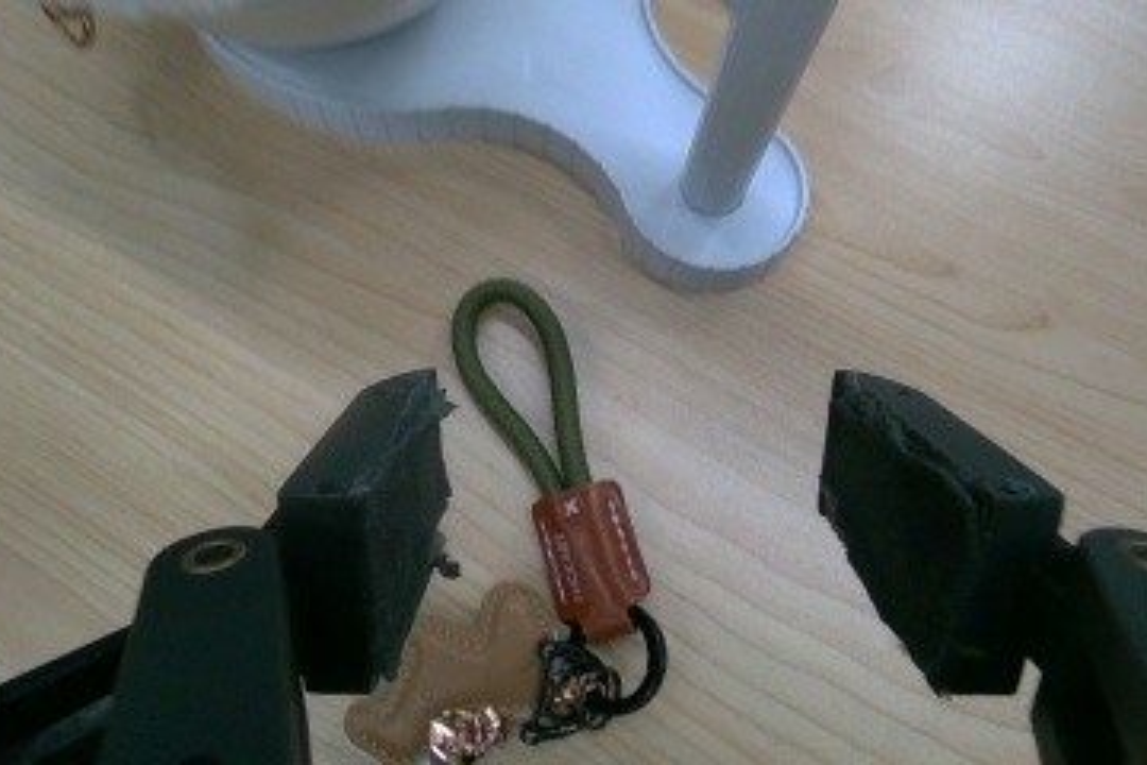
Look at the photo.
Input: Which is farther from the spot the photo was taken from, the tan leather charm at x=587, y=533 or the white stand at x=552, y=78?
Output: white stand
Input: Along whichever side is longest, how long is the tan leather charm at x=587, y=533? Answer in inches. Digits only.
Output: 1.5
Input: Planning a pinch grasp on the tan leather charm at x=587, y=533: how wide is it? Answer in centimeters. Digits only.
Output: 2.4
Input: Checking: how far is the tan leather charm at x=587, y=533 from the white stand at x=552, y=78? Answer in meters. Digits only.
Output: 0.141
